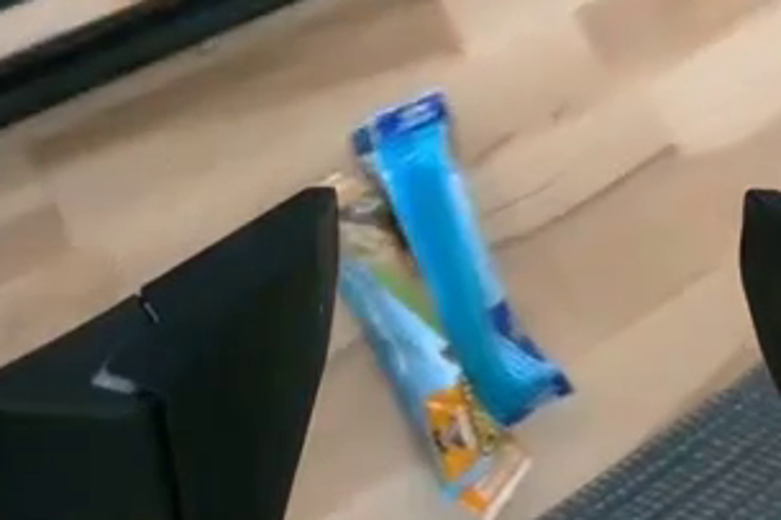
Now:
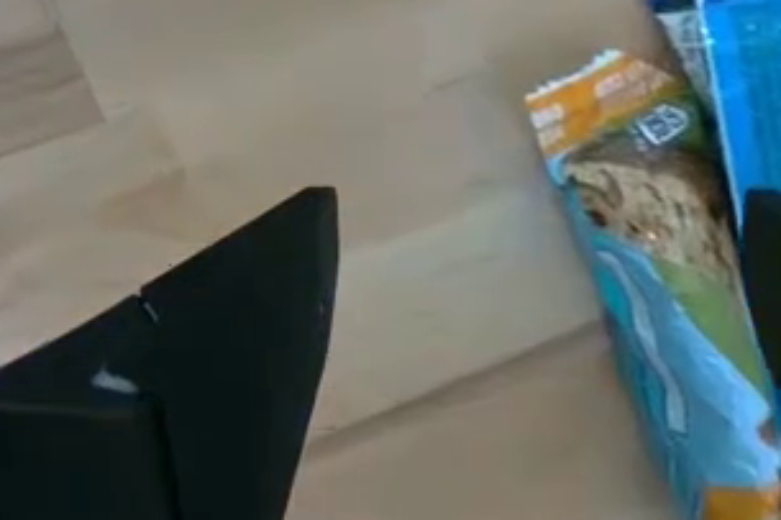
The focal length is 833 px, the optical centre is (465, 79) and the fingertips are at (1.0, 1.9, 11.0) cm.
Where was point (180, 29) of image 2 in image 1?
[117, 195]
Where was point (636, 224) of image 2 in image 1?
[356, 251]
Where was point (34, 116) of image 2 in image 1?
[36, 251]
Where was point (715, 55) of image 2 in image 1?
[388, 171]
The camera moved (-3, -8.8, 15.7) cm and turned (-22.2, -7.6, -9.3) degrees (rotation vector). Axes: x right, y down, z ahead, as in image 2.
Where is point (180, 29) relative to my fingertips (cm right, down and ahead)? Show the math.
Same point in image 1: (117, 195)
Lens distortion: small
Corrected for the turn = (117, 195) rotated by (22.2, 7.6, 9.3) degrees = (245, -179)
Parallax in y = -179 − 29 = -208 px
Pixels from centre = -179 − 79 = -258 px
Depth = (focal length × move down − pixels from centre × move ahead) ÷ parallax = (833 × (-8.8) − (-258) × 15.7) ÷ (-208) = (-7330.4 − (-4050.6)) ÷ (-208) = -3279.8 ÷ (-208) = 15.8 cm
Right of the camera = (x − centre x) × depth ÷ focal length = (180 − 465) × 15.8 ÷ 833 = -5.4 cm
Down from the camera = (y − centre y) × depth ÷ focal length = (29 − 79) × 15.8 ÷ 833 = -0.9 cm
Offset = (right, down, depth) − fingertips = (-5.4, -0.9, 15.8) − (1.0, 1.9, 11.0) = (-6.4, -2.8, 4.8) cm
Is that point where the fingertips would close? no
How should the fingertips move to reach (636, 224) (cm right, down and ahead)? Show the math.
Same point in image 1: (356, 251)
Lens distortion: small
Corrected for the turn = (356, 251) rotated by (22.2, 7.6, 9.3) degrees = (468, -86)
Parallax in y = -86 − 224 = -310 px
Pixels from centre = -86 − 79 = -165 px
Depth = (focal length × move down − pixels from centre × move ahead) ÷ parallax = (833 × (-8.8) − (-165) × 15.7) ÷ (-310) = (-7330.4 − (-2590.5)) ÷ (-310) = -4739.9 ÷ (-310) = 15.3 cm
Right of the camera = (x − centre x) × depth ÷ focal length = (636 − 465) × 15.3 ÷ 833 = 3.1 cm
Down from the camera = (y − centre y) × depth ÷ focal length = (224 − 79) × 15.3 ÷ 833 = 2.7 cm
Offset = (right, down, depth) − fingertips = (3.1, 2.7, 15.3) − (1.0, 1.9, 11.0) = (2.1, 0.8, 4.3) cm
Is that point where the fingertips would close? no
